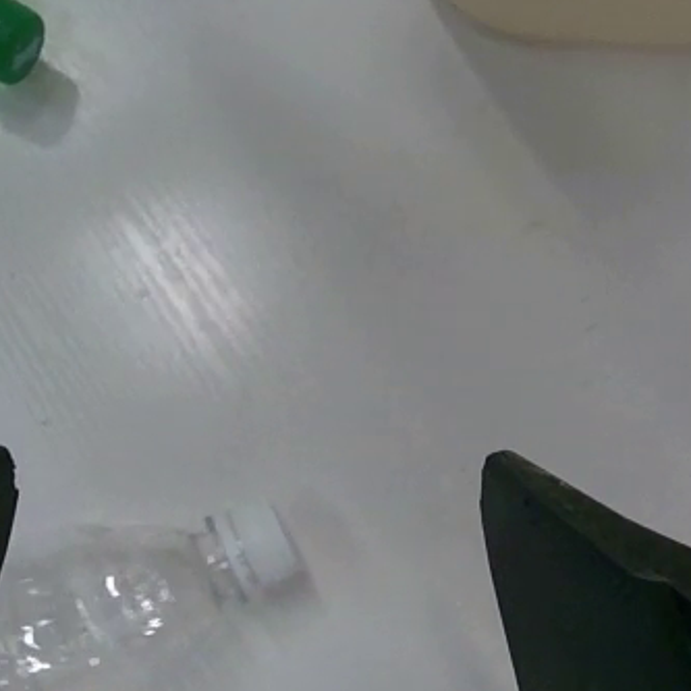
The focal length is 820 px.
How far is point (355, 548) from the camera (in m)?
0.309
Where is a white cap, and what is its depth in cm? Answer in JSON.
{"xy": [264, 561], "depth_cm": 30.8}
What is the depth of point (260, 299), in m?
0.322
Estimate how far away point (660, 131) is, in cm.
33.4
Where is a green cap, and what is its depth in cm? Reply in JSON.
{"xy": [1, 42], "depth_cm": 30.0}
